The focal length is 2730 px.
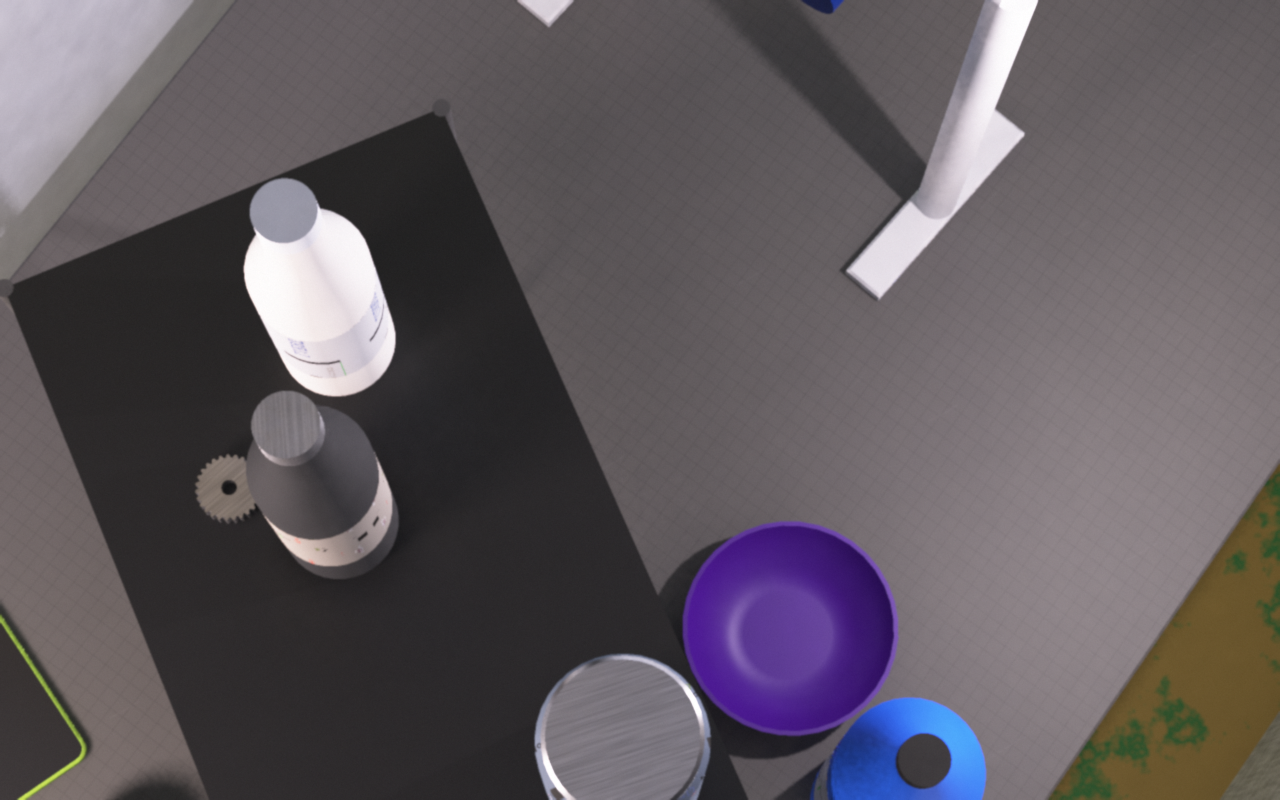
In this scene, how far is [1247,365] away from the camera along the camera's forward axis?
6.234 feet

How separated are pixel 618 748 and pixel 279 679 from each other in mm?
235

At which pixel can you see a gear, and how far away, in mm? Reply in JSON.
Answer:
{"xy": [215, 490], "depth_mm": 1402}

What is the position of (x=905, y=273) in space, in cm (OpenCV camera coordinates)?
(18.6, -8.9, 191.4)

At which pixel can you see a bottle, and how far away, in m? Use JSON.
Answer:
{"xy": [317, 291], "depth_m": 1.264}

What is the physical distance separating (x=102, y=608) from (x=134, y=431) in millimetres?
469

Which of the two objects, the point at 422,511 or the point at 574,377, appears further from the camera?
the point at 574,377

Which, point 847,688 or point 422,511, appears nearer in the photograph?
point 422,511

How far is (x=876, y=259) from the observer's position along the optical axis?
6.245 feet

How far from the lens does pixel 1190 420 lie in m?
1.89

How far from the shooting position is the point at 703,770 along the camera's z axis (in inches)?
49.13

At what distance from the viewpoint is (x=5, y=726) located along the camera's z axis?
1831 millimetres

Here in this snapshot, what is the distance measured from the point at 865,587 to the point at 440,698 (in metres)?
0.52

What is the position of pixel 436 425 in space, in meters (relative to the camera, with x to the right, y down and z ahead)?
(-0.106, 0.013, 1.419)

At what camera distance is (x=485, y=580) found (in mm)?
1401

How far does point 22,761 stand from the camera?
71.88 inches

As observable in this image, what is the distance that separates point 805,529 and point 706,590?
78mm

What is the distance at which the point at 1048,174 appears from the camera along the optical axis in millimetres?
1931
